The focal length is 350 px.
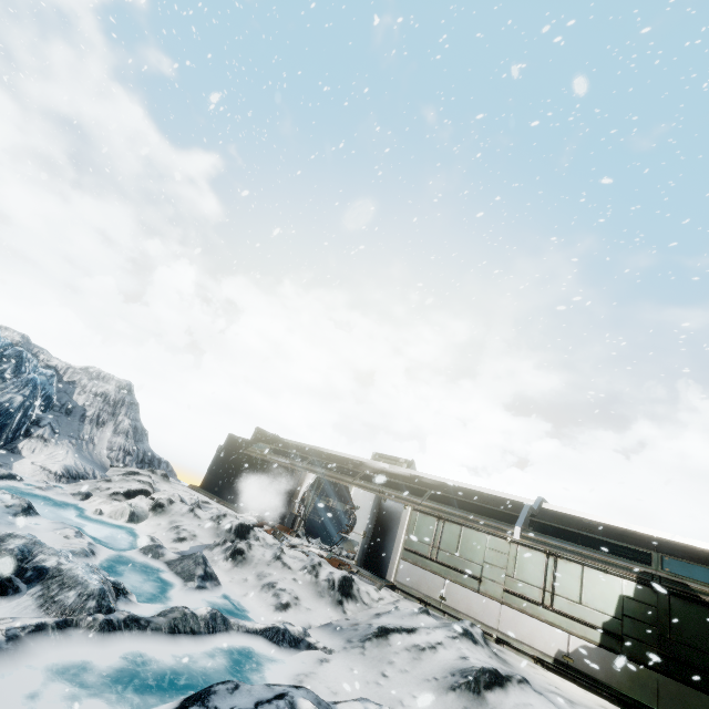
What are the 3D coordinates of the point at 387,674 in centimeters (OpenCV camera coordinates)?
(67, 659, 730)

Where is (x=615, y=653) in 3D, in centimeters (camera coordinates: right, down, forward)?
(662, 757, 899)

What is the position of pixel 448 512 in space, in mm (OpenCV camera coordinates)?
(3542, 5973, 13414)

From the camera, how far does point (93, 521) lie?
1220 centimetres

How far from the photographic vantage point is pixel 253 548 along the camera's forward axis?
11883 mm

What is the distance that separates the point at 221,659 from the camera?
6746 millimetres

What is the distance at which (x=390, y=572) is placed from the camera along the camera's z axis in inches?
520

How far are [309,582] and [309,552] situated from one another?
8.70 feet

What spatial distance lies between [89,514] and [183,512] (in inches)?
123

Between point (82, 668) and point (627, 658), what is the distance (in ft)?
38.7

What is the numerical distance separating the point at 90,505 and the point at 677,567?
19.0 metres

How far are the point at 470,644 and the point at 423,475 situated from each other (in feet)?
29.3

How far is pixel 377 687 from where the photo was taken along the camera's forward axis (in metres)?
6.94

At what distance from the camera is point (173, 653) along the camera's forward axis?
6293 millimetres

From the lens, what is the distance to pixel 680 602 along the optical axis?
8.80 m

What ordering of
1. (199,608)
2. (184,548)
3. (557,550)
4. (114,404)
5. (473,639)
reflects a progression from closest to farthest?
(199,608) < (473,639) < (557,550) < (184,548) < (114,404)

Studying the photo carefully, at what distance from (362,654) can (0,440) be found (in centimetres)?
1784

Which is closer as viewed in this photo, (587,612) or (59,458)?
(587,612)

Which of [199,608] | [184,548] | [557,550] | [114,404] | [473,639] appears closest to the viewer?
[199,608]

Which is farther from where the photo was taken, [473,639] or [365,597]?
[365,597]

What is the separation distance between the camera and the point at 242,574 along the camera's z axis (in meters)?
10.7

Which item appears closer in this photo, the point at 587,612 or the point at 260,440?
the point at 587,612

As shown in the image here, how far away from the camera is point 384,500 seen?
14750 mm
